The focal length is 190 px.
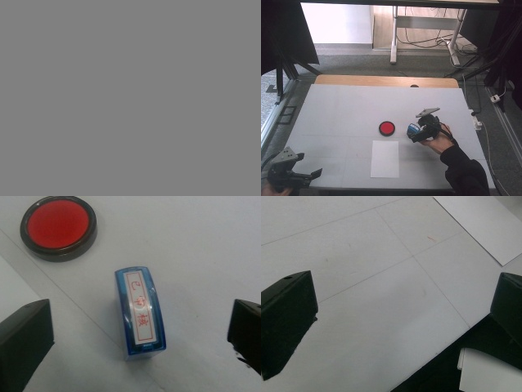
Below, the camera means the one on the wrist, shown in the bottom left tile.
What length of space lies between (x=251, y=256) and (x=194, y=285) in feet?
0.205

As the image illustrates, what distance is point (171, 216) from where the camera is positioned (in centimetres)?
18.8

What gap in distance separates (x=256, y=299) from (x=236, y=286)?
0.060ft

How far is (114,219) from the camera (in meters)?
0.184

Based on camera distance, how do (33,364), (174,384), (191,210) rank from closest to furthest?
(33,364)
(174,384)
(191,210)

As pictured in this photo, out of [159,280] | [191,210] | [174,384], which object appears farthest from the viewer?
[191,210]

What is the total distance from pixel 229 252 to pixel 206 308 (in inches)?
2.43

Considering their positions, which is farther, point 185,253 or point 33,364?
point 185,253

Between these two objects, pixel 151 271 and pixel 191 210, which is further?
pixel 191 210

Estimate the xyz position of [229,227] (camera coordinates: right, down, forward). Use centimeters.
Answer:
(9.6, -6.5, 18.5)

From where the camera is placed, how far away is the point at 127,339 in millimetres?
92

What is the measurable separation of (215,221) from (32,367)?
0.644 ft

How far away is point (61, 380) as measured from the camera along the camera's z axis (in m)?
0.130

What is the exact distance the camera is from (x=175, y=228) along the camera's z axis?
18.2cm

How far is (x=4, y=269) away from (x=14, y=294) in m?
0.028

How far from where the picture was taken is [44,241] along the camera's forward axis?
0.515 ft

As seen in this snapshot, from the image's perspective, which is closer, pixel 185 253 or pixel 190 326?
pixel 190 326

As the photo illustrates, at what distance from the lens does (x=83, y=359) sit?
0.446 feet

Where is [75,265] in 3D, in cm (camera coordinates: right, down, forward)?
(-4.9, -2.6, 16.4)

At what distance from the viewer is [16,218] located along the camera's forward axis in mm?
181

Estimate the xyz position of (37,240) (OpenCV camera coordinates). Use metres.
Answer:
(-0.081, -0.046, 0.157)

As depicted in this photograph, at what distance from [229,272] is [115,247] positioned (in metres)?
0.103

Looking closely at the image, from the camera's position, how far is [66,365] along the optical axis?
0.134 metres
